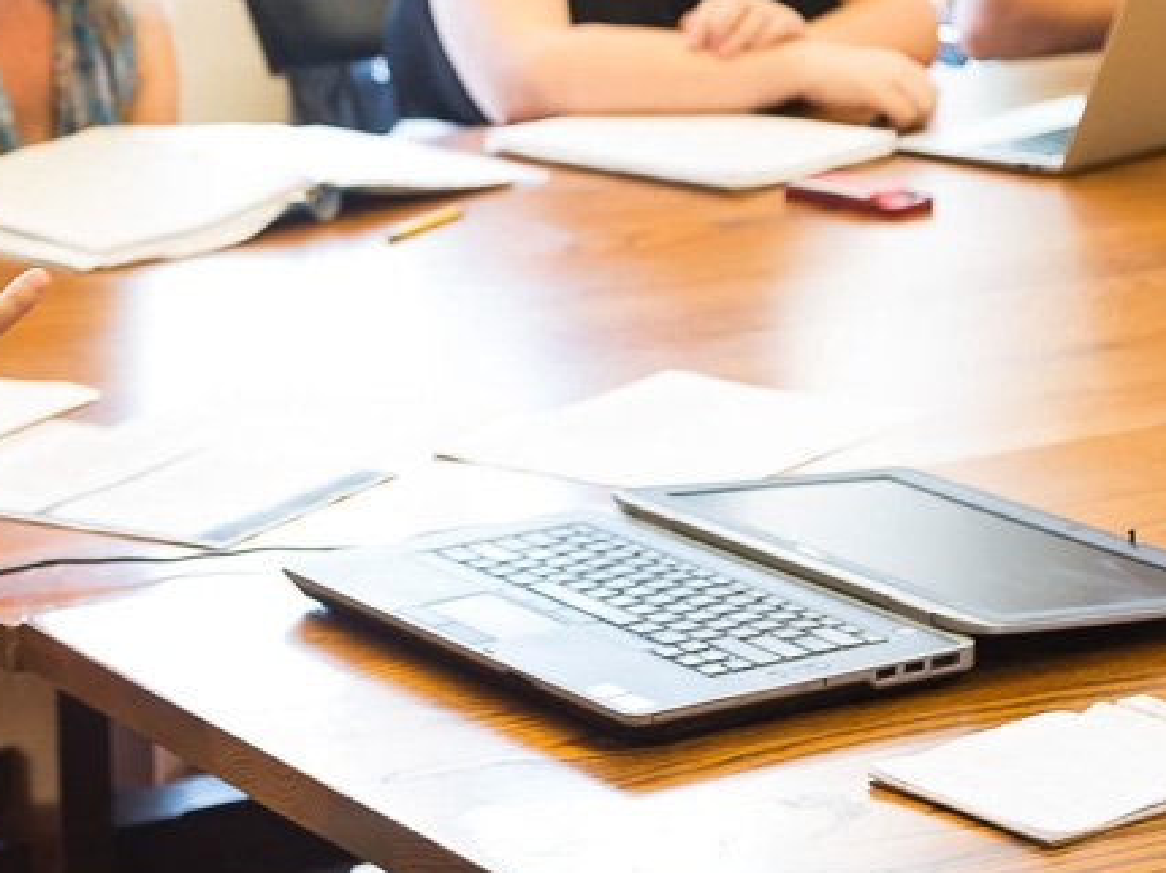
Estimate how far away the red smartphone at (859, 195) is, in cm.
272.5
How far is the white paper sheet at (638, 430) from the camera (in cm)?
199.8
